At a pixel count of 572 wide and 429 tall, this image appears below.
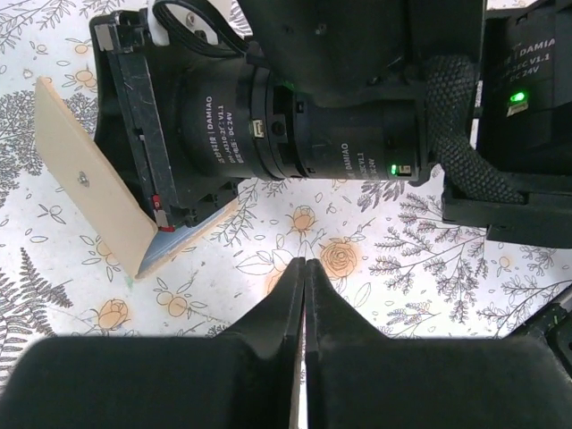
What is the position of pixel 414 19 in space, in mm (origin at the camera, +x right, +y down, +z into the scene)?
(34, -51, 99)

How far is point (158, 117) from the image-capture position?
166 mm

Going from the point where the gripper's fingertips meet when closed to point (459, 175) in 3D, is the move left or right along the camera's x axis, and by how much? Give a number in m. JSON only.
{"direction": "right", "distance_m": 0.048}

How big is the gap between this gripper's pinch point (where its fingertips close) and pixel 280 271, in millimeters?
124

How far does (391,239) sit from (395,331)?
68mm

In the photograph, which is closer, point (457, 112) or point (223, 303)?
point (457, 112)

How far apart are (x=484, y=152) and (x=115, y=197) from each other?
6.71 inches

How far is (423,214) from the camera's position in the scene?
300mm

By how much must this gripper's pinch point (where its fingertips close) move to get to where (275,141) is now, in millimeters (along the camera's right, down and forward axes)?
(-12, -50, 10)

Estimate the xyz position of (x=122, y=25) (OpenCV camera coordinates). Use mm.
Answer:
(-65, -75, 157)

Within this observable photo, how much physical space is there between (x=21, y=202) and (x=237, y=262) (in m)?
0.145

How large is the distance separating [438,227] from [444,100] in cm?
20.7

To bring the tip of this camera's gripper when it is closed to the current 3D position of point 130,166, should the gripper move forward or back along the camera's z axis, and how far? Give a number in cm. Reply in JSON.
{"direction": "forward", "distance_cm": 6.0}

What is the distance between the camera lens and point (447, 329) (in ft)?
0.898

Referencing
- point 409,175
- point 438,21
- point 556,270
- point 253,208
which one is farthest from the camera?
point 556,270

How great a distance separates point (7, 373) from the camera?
230mm

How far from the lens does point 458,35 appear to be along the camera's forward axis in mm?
99

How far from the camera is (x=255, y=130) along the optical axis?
0.526 ft

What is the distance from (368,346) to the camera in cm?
3.3

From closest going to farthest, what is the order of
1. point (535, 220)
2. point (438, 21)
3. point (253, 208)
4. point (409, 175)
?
1. point (438, 21)
2. point (535, 220)
3. point (409, 175)
4. point (253, 208)

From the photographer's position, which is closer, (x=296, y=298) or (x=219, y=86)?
(x=296, y=298)

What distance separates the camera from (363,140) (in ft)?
0.474

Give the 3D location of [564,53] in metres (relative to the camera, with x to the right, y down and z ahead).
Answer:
(0.085, -0.049, 0.111)

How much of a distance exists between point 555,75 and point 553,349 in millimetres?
253

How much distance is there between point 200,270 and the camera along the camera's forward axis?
0.263 m

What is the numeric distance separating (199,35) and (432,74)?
12.1 cm
